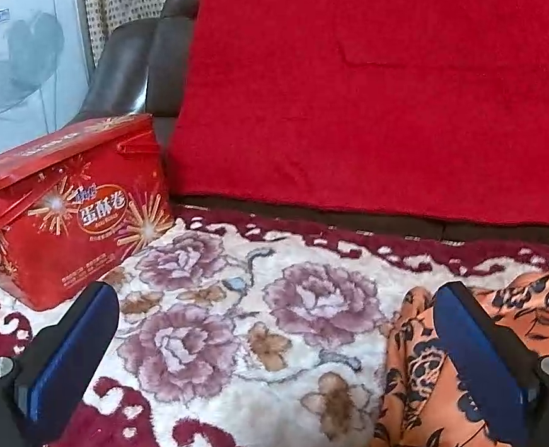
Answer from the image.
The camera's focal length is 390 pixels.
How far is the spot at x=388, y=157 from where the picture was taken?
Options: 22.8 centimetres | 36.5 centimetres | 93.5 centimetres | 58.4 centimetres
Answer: 58.4 centimetres
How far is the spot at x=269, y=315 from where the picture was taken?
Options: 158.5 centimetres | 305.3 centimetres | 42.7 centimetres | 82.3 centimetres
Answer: 42.7 centimetres
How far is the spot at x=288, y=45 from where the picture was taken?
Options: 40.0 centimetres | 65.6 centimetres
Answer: 65.6 centimetres
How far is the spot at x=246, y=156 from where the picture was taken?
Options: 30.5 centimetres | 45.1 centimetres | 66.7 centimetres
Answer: 66.7 centimetres
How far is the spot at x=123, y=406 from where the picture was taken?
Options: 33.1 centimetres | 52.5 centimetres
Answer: 33.1 centimetres
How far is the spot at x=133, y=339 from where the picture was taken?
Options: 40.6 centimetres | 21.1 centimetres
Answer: 40.6 centimetres
